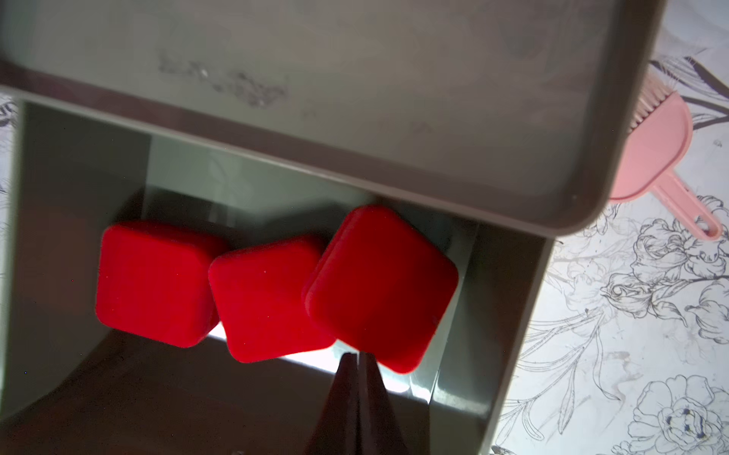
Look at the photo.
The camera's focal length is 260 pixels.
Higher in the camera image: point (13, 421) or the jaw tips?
the jaw tips
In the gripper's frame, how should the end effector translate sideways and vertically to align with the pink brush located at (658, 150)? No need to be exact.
right by 30 cm and up by 3 cm
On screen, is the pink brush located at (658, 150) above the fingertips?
yes
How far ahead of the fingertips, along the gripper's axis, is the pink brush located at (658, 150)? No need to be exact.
20 cm
